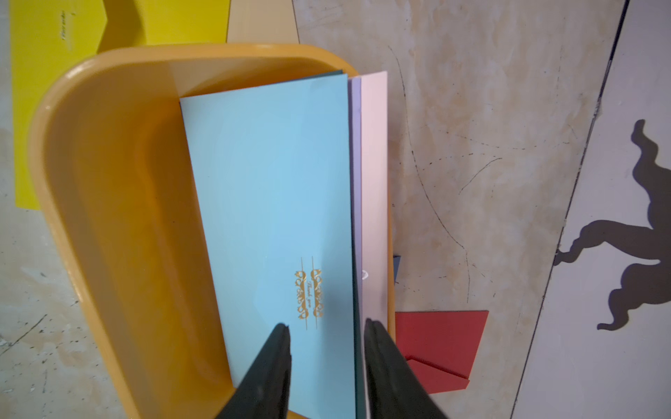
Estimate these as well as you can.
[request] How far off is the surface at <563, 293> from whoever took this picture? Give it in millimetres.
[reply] It's roughly 351 millimetres from the lens.
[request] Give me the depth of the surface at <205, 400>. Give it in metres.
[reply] It's about 0.178 metres away.
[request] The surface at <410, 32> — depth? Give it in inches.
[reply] It's about 7.9 inches away.
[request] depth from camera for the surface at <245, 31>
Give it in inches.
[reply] 6.6 inches, roughly.
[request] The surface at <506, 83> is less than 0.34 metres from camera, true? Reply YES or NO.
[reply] YES.
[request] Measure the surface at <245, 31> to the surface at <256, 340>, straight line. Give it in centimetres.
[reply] Just about 20.6 centimetres.
